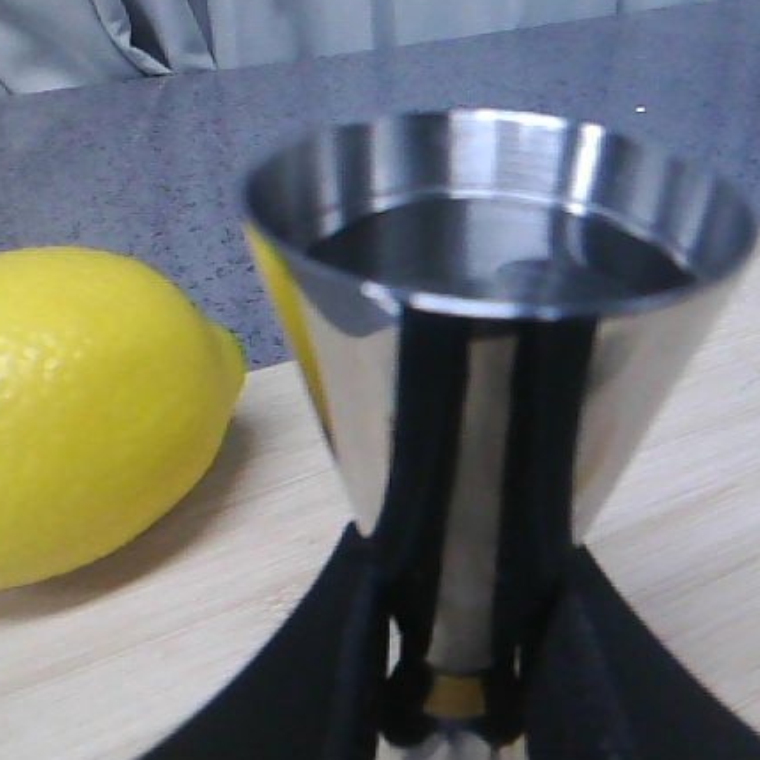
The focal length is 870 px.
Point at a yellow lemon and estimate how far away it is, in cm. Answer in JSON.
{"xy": [46, 410], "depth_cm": 15.5}
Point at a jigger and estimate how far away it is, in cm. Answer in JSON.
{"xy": [498, 341], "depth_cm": 5.9}
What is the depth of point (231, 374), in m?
0.19
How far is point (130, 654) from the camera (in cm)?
17.2
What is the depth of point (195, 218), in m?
0.36
